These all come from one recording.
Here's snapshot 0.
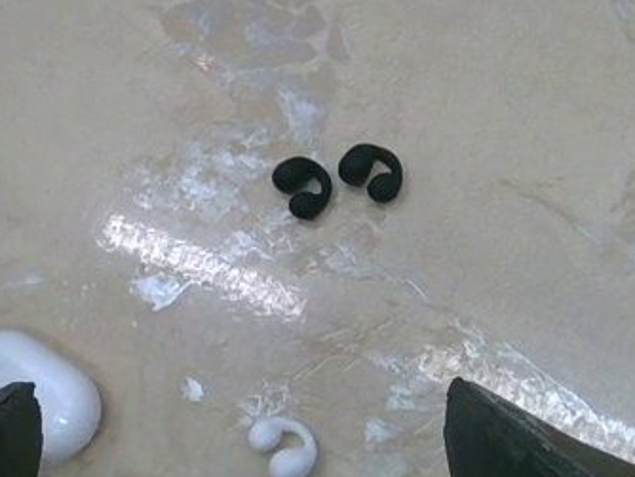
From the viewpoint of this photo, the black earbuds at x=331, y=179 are 32.5 cm away.
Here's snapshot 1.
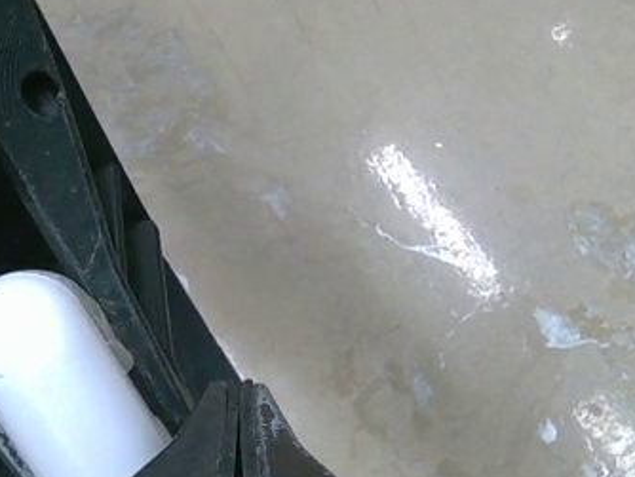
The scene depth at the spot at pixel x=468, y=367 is 36.0 cm.
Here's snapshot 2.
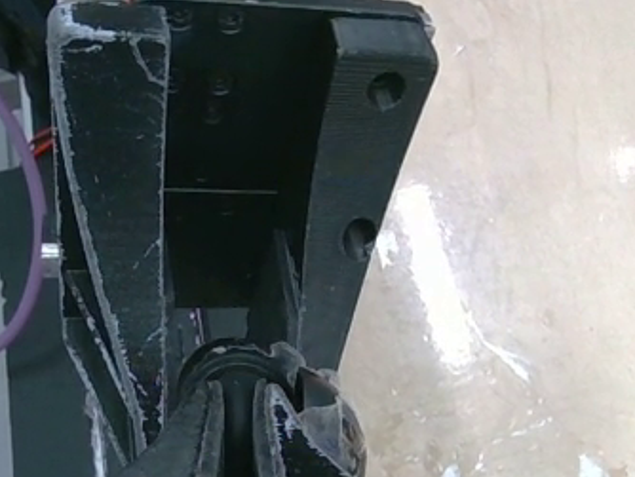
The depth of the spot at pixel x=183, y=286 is 19.1 cm.
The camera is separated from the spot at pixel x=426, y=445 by 37.7 cm.
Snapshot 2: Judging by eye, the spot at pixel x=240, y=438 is 12.9 cm from the camera.
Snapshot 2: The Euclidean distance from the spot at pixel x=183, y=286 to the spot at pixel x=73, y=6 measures 8.0 cm.
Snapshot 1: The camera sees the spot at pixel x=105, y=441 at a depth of 13.5 cm.
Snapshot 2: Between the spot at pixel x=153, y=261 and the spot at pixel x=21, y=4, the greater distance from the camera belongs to the spot at pixel x=21, y=4.
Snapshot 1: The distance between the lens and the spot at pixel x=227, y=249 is 41.2 cm.
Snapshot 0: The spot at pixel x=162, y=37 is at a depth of 36.7 cm.
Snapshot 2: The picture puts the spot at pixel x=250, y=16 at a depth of 14.8 cm.
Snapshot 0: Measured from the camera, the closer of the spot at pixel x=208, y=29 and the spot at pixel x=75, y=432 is the spot at pixel x=75, y=432.
